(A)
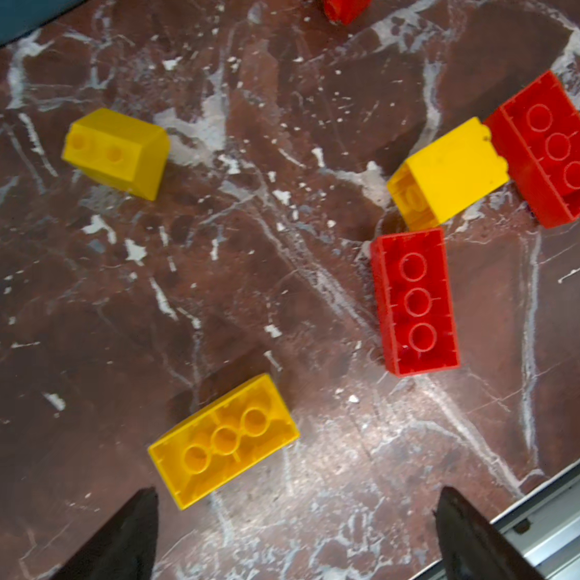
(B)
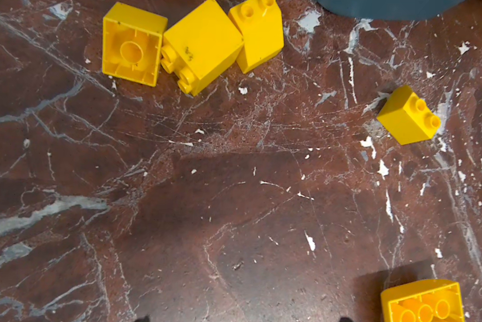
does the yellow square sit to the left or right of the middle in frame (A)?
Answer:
Right.
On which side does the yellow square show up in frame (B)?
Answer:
Left.
